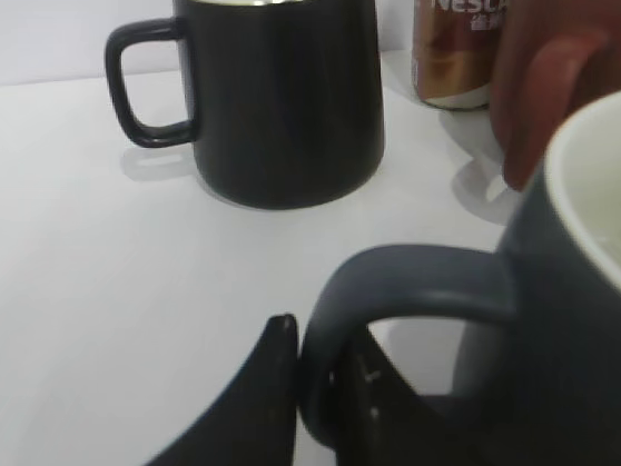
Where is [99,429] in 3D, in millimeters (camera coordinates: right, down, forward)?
(-58, 54, 153)

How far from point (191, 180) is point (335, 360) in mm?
171

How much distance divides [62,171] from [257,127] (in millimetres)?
118

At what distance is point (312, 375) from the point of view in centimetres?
10.2

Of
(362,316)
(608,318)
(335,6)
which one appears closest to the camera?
(608,318)

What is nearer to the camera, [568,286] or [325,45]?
[568,286]

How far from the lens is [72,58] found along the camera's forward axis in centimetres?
36.4

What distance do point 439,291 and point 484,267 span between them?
1.0cm

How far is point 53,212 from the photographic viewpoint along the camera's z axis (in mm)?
241

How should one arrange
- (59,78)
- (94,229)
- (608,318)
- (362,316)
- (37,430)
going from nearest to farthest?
(608,318) → (362,316) → (37,430) → (94,229) → (59,78)

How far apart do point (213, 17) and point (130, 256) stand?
9.5cm

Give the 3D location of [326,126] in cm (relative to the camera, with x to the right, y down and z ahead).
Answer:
(0.6, -4.2, 21.3)

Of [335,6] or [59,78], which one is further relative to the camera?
[59,78]

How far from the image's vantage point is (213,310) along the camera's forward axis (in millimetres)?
186

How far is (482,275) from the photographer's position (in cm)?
9.1

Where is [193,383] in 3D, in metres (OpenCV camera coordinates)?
(-0.034, 0.044, 0.163)

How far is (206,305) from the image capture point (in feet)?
0.617

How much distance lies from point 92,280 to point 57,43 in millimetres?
227

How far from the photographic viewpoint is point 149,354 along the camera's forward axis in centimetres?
17.3

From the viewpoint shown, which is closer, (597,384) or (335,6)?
(597,384)

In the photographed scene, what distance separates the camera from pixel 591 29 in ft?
0.612

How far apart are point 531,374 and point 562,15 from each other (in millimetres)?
155

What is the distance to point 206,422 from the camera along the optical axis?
79 mm
